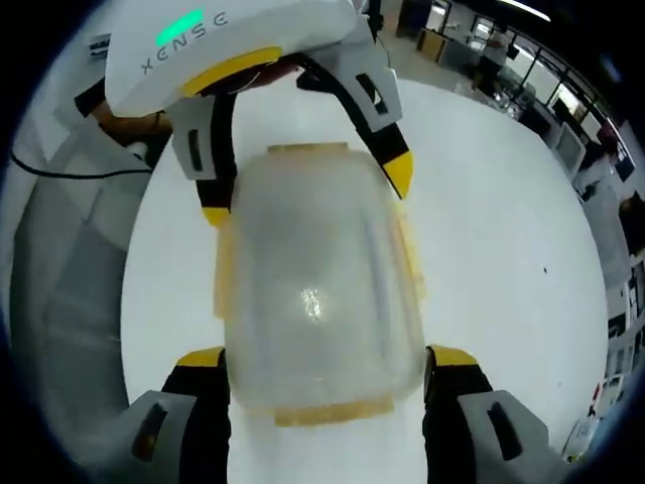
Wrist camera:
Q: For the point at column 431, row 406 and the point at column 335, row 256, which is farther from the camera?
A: point at column 335, row 256
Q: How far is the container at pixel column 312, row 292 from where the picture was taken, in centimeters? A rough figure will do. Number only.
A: 14
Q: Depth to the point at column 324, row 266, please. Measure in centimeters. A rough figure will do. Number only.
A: 15
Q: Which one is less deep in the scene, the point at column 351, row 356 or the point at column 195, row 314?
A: point at column 351, row 356
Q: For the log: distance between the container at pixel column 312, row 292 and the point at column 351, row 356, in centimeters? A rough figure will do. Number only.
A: 5
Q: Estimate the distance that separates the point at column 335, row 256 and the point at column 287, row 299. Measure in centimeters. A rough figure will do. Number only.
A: 5
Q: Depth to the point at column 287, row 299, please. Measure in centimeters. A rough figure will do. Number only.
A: 14
